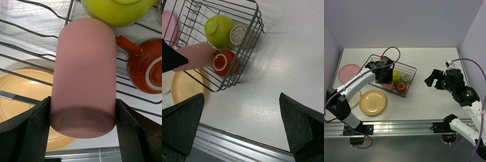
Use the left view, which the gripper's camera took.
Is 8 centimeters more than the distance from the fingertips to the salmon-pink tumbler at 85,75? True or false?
True.
